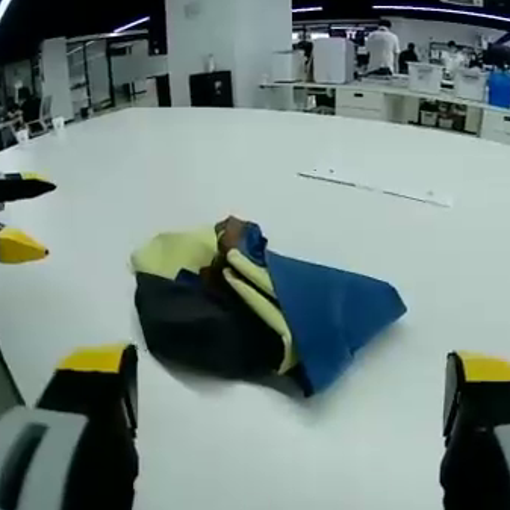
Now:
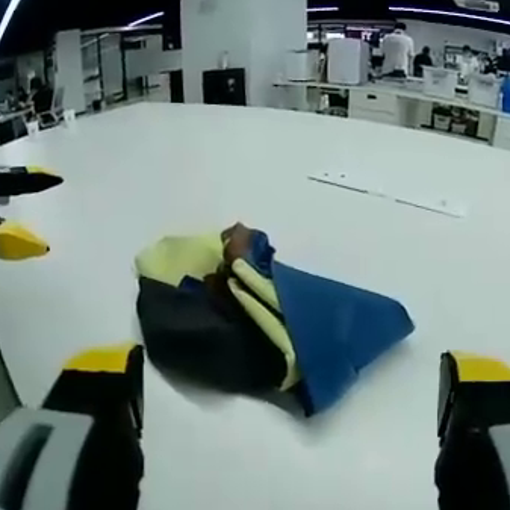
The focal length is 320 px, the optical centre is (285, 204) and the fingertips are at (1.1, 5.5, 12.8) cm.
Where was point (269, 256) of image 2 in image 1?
[262, 246]
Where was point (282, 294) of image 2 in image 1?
[276, 281]
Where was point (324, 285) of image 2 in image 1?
[317, 271]
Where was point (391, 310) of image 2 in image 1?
[383, 293]
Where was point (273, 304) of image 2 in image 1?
[268, 291]
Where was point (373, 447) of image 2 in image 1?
[371, 427]
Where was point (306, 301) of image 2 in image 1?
[300, 288]
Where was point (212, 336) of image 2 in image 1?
[209, 325]
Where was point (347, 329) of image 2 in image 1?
[341, 313]
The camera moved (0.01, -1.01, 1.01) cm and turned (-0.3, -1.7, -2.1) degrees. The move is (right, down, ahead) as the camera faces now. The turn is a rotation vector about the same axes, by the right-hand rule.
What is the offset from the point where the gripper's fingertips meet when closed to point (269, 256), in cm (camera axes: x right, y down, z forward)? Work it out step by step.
In image 1: (262, 246)
Lens distortion: small
With the camera's turn undone = (262, 246) rotated by (0.3, 1.7, 2.1) degrees = (270, 244)
Disparity in y = 244 − 256 = -12 px
Pixels from centre = 244 − 204 = 40 px
Depth = (focal length × move down − pixels from centre × move ahead) ÷ disparity = (320 × (-1.01) − 40 × 1.01) ÷ (-12) = (-323.2 − 40.4) ÷ (-12) = -363.6 ÷ (-12) = 30.3 cm
Right of the camera = (x − centre x) × depth ÷ focal length = (269 − 285) × 30.3 ÷ 320 = -1.5 cm
Down from the camera = (y − centre y) × depth ÷ focal length = (256 − 204) × 30.3 ÷ 320 = 4.9 cm
From the fingertips = (right, down, depth) − fingertips = (-1.5, 4.9, 30.3) − (1.1, 5.5, 12.8) = (-2.6, -0.6, 17.5) cm
Between the fingers? no
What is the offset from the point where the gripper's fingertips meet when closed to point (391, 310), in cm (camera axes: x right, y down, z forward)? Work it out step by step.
In image 1: (383, 293)
Lens distortion: too large to triangulate
Estimated depth ≈ 23.6 cm
Right of the camera ≈ 8.4 cm
Down from the camera ≈ 8.5 cm
From the fingertips = (right, down, depth) − fingertips = (8.4, 8.5, 23.6) − (1.1, 5.5, 12.8) = (7.3, 3.0, 10.8) cm
Between the fingers? no
